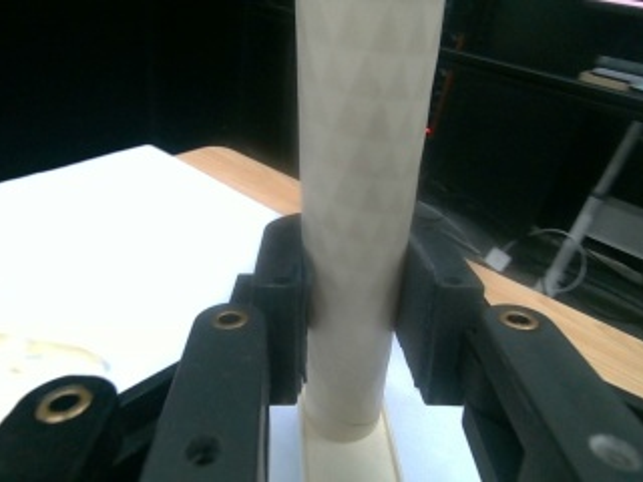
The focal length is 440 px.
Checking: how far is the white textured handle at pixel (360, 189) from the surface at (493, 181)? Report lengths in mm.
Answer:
Approx. 1715 mm
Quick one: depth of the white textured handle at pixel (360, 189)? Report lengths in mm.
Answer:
Approx. 76 mm
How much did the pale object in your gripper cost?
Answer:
I can't tell from the photo.
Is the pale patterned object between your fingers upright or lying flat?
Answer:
It is upright.
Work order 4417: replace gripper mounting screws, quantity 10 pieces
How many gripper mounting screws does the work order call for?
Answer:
The work order calls for 10 pieces.
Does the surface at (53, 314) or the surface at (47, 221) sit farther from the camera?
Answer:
The surface at (47, 221)
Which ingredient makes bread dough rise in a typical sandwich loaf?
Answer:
Yeast
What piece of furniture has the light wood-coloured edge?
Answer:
Table
